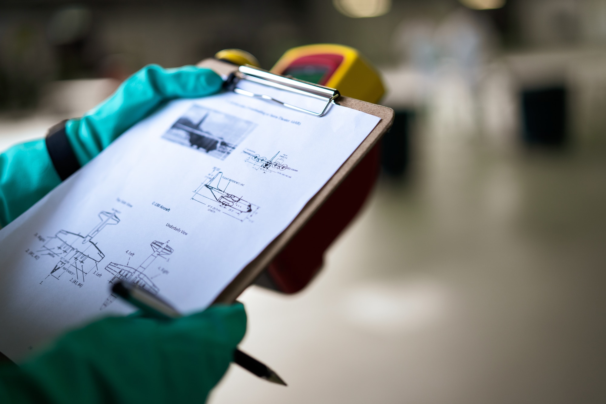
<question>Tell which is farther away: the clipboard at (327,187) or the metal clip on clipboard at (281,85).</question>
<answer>The metal clip on clipboard is more distant.</answer>
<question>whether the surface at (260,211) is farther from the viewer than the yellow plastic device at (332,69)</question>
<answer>Nope.</answer>
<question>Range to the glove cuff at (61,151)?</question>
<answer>58.4 cm, roughly.</answer>
